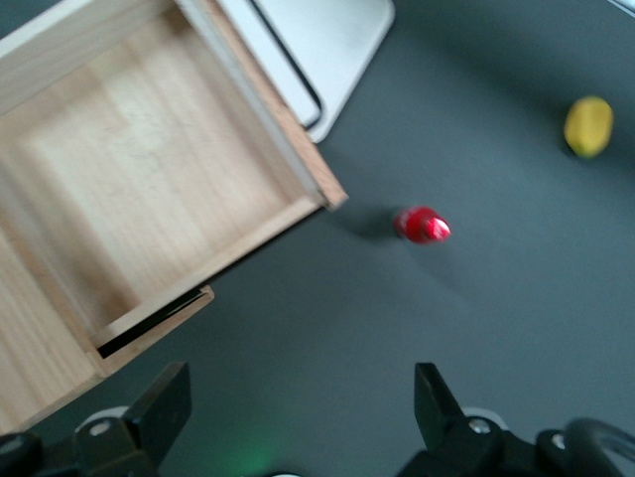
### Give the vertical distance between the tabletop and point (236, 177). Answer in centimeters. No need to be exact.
It's 21 centimetres up.

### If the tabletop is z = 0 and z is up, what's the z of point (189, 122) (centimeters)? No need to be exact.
It's 21 centimetres up.

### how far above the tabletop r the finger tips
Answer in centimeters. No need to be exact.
The tips are 49 centimetres up.

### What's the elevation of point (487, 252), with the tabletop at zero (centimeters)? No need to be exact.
It's 0 centimetres up.

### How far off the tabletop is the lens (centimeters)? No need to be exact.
The camera is at 64 centimetres.

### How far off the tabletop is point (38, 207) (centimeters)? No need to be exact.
It's 22 centimetres up.

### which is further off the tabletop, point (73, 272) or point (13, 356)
It's point (13, 356).

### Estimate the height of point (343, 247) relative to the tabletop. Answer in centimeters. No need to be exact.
Its height is 0 centimetres.

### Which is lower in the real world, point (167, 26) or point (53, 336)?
It's point (167, 26).

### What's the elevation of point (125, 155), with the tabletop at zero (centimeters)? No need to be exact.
Its height is 21 centimetres.

